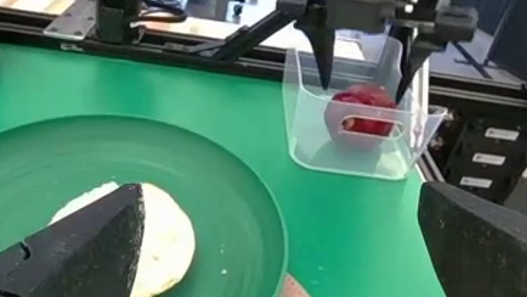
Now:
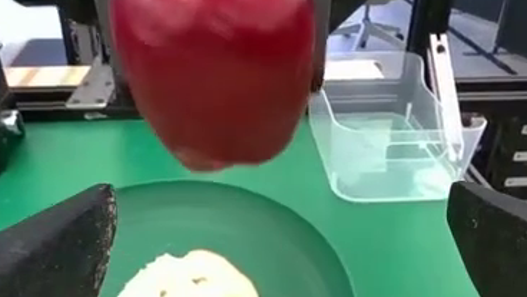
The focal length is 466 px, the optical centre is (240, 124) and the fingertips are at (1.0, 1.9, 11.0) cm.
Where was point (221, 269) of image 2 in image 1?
[163, 204]
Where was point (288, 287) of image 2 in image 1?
[226, 234]
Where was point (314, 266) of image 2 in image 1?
[254, 216]
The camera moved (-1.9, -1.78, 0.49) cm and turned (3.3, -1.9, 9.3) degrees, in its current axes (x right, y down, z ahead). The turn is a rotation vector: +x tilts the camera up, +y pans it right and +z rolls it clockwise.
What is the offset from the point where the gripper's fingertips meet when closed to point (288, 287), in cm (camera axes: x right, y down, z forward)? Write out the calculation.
Same point in image 1: (226, 234)
Lens distortion: small
With the camera's turn undone = (226, 234) rotated by (-3.3, 1.9, -9.3) degrees = (262, 262)
Parallax in x = 262 - 288 = -26 px
Pixels from centre = 262 - 240 = 22 px
Depth = (focal length × move right - pixels from centre × move ahead) / parallax = (466 × (-1.9) - 22 × 0.49) / (-26) = (-885.4 - 10.78) / (-26) = -896.18 / (-26) = 34.5 cm
Right of the camera = (x - centre x) × depth / focal length = (288 - 240) × 34.5 / 466 = 3.6 cm
Down from the camera = (y - centre y) × depth / focal length = (287 - 124) × 34.5 / 466 = 12.1 cm
From the fingertips = (right, down, depth) - fingertips = (3.6, 12.1, 34.5) - (1.0, 1.9, 11.0) = (2.6, 10.2, 23.5) cm
Between the fingers? no
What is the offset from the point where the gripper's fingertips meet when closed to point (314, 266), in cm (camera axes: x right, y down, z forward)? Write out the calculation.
Same point in image 1: (254, 216)
Lens distortion: small
With the camera's turn undone = (254, 216) rotated by (-3.3, 1.9, -9.3) degrees = (287, 240)
Parallax in x = 287 - 314 = -27 px
Pixels from centre = 287 - 240 = 47 px
Depth = (focal length × move right - pixels from centre × move ahead) / parallax = (466 × (-1.9) - 47 × 0.49) / (-27) = (-885.4 - 23.03) / (-27) = -908.43 / (-27) = 33.6 cm
Right of the camera = (x - centre x) × depth / focal length = (314 - 240) × 33.6 / 466 = 5.3 cm
Down from the camera = (y - centre y) × depth / focal length = (266 - 124) × 33.6 / 466 = 10.2 cm
From the fingertips = (right, down, depth) - fingertips = (5.3, 10.2, 33.6) - (1.0, 1.9, 11.0) = (4.3, 8.3, 22.6) cm
Between the fingers? no
